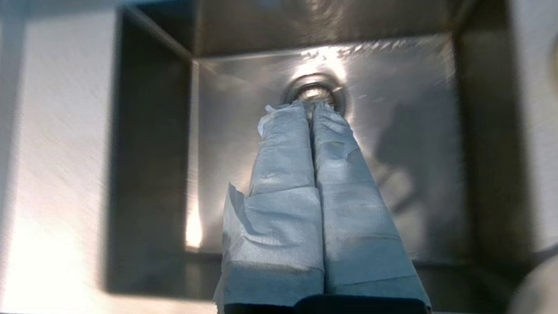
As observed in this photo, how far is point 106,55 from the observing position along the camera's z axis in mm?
521

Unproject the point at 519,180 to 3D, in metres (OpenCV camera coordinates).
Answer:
(0.266, 0.026, 0.418)

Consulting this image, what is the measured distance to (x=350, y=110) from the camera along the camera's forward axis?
2.190 ft

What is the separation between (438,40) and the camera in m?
0.639

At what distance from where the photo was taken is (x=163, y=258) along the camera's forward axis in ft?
2.019

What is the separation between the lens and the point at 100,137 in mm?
509

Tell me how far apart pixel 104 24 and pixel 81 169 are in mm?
211

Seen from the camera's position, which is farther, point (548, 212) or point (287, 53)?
point (287, 53)

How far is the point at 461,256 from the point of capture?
0.573m

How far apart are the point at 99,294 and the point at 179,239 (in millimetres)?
198

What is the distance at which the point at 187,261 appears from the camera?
0.655 metres

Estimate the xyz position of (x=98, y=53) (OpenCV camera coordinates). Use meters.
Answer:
(-0.258, -0.148, 0.524)

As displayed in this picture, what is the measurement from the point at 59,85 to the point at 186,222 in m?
0.311

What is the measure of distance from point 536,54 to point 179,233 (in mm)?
582

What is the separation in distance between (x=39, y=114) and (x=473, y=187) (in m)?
0.648

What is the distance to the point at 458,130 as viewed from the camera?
2.018 ft

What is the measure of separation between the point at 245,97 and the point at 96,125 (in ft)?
0.944

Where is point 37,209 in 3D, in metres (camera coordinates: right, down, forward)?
(-0.335, 0.073, 0.514)

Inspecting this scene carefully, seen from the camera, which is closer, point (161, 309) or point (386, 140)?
point (161, 309)

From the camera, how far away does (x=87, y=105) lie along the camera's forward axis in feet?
1.697
